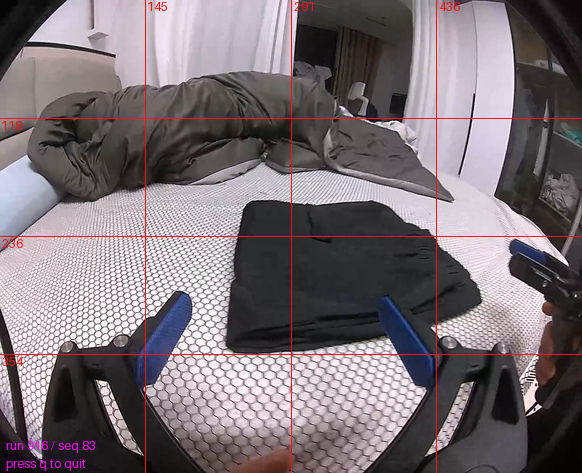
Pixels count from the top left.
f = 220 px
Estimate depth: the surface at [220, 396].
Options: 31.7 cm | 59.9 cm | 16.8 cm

16.8 cm

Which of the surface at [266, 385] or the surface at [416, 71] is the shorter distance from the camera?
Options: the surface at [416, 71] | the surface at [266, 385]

the surface at [266, 385]

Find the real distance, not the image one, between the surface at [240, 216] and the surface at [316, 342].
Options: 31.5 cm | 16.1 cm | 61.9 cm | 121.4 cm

31.5 cm

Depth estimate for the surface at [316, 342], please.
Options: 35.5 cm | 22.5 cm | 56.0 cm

22.5 cm

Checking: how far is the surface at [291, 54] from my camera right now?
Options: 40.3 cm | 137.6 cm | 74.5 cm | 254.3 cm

137.6 cm

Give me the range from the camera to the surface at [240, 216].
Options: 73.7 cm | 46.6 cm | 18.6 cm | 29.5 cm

46.6 cm

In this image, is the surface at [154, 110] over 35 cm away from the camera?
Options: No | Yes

Yes

